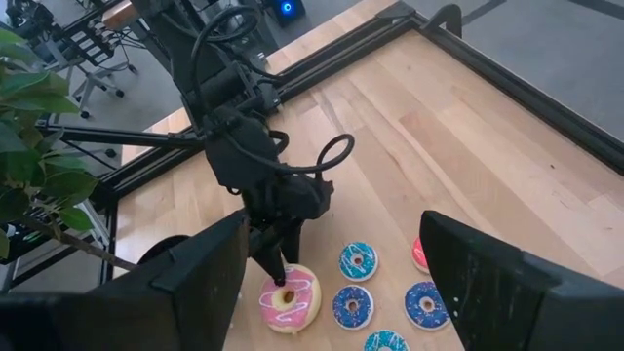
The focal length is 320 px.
Is point [527, 162] more distant from the camera than 68 cm?

no

Is point [478, 227] more distant from the camera than 25 cm?

yes

Is point [306, 131] more distant from the camera than 100 cm?

no

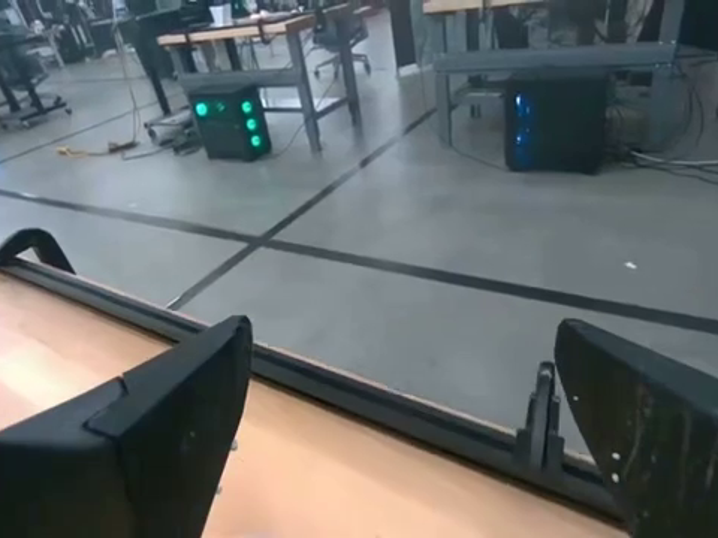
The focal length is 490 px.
Is point [434, 419] more distant from the camera than 70 cm?

no

Is point [204, 474] more distant from the camera than 4 cm?

yes

Is point [277, 54] more distant from the camera than 600 cm?

no

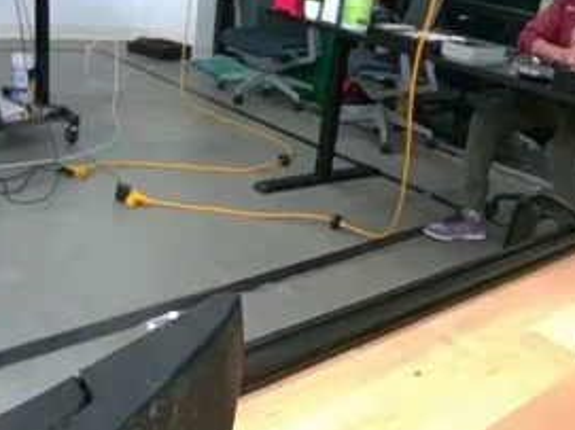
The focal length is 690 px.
Is point [446, 87] more distant from the camera than 500 cm?

no

Is point [508, 157] more distant from the camera than 430 cm?

no

Is point [13, 109] more distant from the camera than 180 cm?

yes

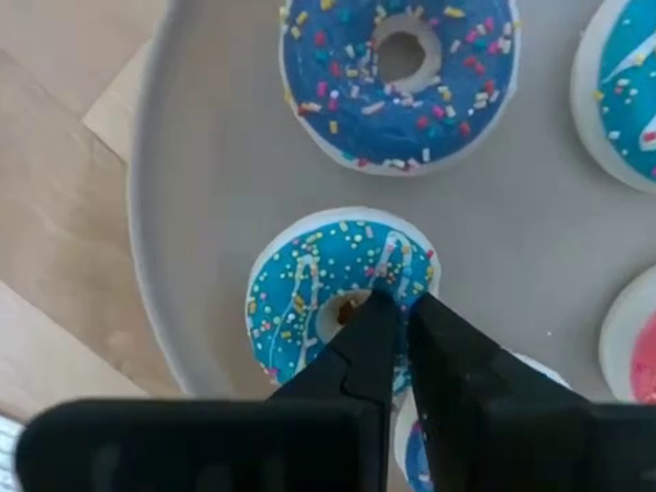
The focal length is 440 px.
Is point [207, 183] more distant from the camera than 20 cm?

no

Is point [518, 86] more distant from the camera than 6 cm?

yes

Is point [233, 278] more distant from the camera than 20 cm?

no

